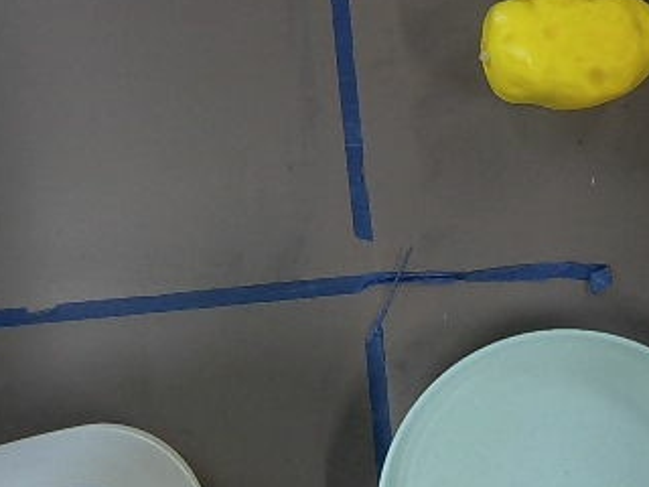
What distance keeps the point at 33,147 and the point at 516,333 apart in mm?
287

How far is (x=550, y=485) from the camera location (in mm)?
523

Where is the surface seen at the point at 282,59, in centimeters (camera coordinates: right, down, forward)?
(-2.3, -10.2, 51.3)

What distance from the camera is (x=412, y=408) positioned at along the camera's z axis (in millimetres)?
509

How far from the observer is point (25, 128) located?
51.9 centimetres

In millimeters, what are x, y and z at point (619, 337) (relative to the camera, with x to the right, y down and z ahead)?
(163, 52, 523)

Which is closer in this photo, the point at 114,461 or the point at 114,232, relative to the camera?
the point at 114,461

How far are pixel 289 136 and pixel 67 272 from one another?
0.14 m

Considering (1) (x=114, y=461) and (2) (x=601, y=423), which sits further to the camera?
(2) (x=601, y=423)

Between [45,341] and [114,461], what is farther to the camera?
[45,341]

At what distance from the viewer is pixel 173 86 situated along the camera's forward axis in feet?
1.69

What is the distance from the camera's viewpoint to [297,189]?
20.44 inches

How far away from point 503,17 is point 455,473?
245mm

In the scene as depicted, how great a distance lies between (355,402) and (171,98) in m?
0.20

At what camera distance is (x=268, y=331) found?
1.727ft

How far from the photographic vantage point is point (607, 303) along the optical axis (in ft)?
1.71

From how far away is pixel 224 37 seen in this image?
51.3 cm

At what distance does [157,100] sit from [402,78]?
137 millimetres

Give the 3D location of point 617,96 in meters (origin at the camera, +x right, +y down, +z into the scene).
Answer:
(0.151, -0.076, 0.477)

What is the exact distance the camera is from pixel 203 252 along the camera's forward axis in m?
0.52

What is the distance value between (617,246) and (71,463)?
0.998ft
